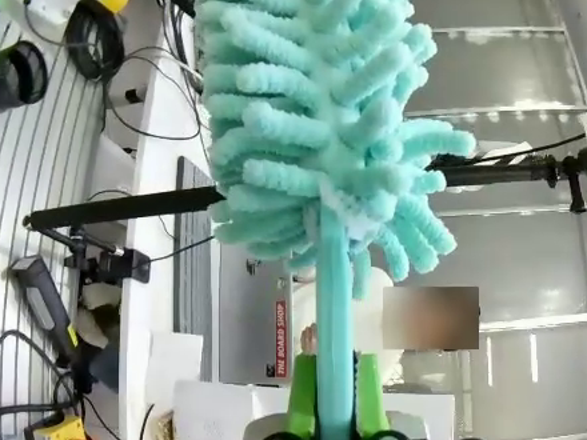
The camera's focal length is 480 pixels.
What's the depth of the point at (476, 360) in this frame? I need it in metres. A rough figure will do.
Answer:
2.25
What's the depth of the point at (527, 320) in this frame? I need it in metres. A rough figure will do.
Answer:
2.24
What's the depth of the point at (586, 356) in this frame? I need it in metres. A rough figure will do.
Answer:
2.10
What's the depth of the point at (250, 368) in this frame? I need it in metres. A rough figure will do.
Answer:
1.02
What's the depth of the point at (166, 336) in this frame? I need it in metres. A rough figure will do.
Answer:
0.75
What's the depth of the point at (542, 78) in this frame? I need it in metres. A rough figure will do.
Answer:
2.73
